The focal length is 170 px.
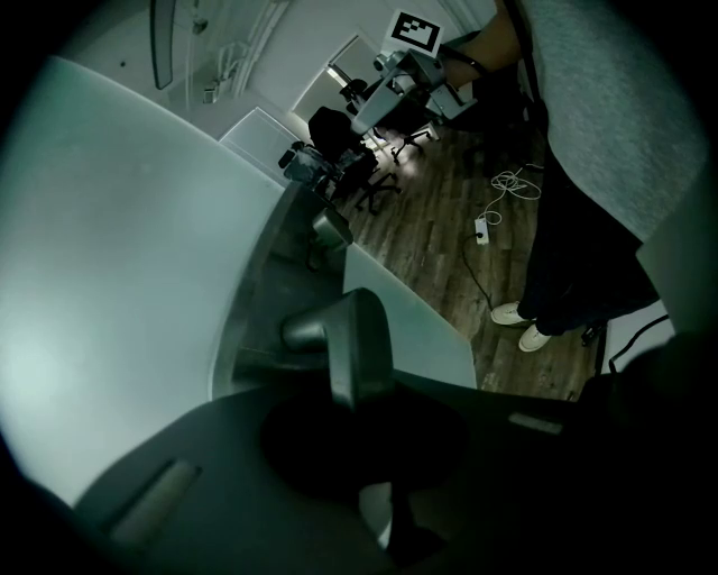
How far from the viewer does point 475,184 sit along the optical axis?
1.10m

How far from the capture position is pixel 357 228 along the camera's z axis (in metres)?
1.97

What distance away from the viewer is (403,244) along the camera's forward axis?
4.466ft

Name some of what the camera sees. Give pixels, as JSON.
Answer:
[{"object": "grey metal lever handle", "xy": [350, 338]}, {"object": "pale frosted glass door", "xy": [125, 282]}]

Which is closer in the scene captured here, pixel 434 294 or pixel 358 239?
pixel 434 294

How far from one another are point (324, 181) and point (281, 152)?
130.4 cm

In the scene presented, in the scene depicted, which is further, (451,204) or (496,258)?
(451,204)

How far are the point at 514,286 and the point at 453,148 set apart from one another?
1.70 m

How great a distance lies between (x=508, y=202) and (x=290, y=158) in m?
3.11

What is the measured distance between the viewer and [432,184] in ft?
4.69

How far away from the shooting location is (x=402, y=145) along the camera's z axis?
175.0cm

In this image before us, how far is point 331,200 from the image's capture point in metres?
2.77

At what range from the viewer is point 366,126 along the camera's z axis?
0.18 metres

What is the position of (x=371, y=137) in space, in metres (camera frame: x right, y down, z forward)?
(0.229, -2.695, 2.557)

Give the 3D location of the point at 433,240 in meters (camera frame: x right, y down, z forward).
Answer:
(0.546, -0.313, 1.171)

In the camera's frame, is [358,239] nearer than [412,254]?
No

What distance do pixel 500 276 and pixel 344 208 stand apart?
7.484 ft

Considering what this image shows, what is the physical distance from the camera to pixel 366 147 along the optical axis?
1514mm
